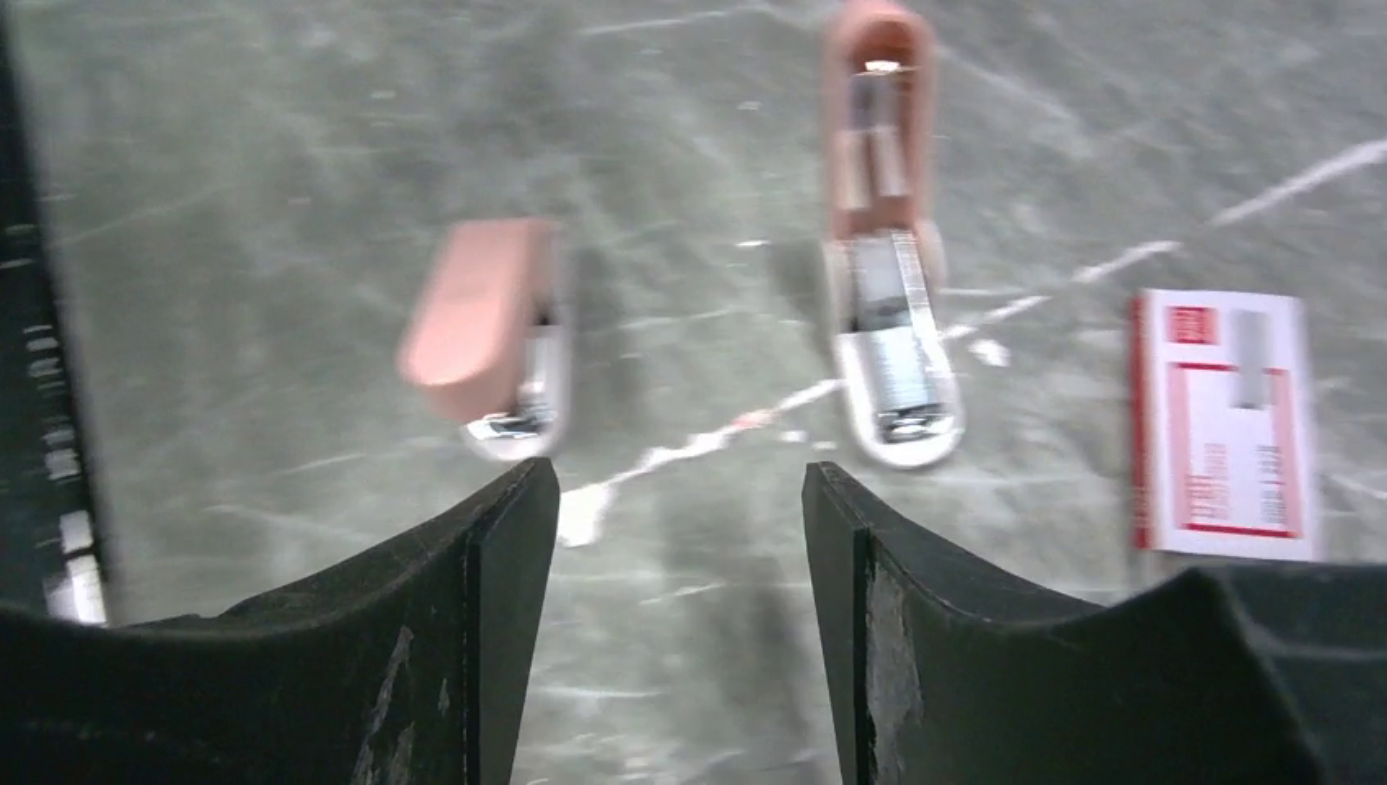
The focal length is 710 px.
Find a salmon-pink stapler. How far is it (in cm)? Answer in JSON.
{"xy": [488, 339], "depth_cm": 15.7}
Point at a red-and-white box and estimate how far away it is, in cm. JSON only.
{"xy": [1220, 352], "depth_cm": 18.1}
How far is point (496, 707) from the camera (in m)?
0.11
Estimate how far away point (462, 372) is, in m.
0.15
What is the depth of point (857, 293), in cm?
18.6
